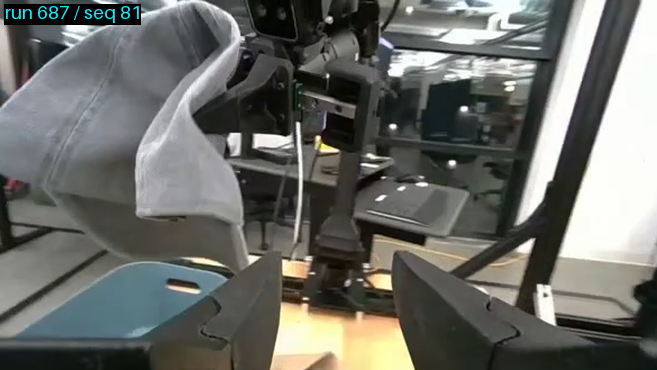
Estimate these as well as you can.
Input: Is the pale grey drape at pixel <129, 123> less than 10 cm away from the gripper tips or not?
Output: no
